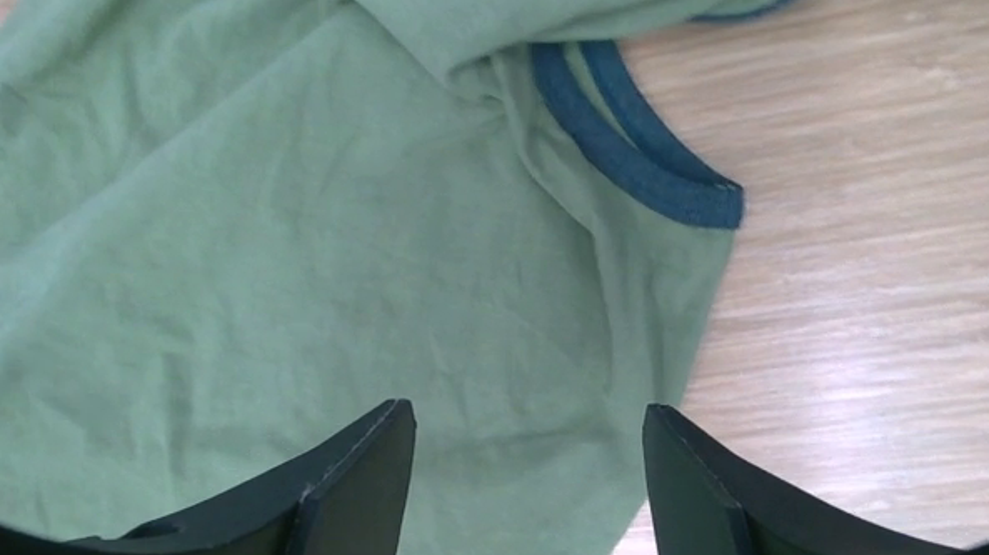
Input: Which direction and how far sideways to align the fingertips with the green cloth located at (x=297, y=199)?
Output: Probably 113 millimeters to the left.
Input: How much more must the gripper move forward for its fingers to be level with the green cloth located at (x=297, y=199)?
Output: Something like 170 millimeters.
